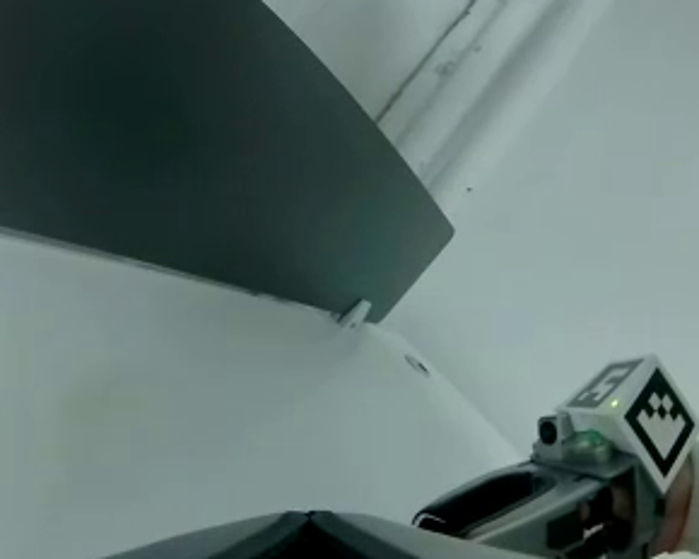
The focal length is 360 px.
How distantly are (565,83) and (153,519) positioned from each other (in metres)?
1.075

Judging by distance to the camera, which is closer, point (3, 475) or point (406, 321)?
point (3, 475)

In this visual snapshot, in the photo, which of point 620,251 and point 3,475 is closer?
point 3,475

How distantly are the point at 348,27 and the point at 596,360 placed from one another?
787 mm

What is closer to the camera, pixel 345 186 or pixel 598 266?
pixel 345 186

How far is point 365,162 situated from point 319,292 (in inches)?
7.97

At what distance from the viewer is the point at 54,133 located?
20.6 centimetres

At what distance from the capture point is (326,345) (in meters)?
0.503

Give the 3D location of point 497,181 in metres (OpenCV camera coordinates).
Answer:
(0.339, -0.229, 0.825)

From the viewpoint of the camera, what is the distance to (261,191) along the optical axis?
36.8cm

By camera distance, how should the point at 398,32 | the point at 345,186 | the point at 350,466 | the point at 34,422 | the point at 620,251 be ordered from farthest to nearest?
1. the point at 620,251
2. the point at 398,32
3. the point at 345,186
4. the point at 350,466
5. the point at 34,422

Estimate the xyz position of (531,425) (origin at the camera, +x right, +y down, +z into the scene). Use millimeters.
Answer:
(424, 318, 754)

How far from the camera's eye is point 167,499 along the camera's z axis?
15.9 cm

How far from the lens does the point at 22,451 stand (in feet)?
0.396

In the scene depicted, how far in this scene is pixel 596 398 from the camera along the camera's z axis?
238 mm

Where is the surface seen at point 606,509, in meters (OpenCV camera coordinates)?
(0.173, 0.140, 0.185)

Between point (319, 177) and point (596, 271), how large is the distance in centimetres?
67.2

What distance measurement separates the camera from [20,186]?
0.675 feet

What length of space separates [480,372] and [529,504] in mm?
652

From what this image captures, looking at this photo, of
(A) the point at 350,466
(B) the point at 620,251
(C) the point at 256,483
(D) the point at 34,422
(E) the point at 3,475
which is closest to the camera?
(E) the point at 3,475

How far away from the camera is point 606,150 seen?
0.754 meters

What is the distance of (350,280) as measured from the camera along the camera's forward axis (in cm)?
58.4

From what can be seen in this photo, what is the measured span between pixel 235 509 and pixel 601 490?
0.758 feet
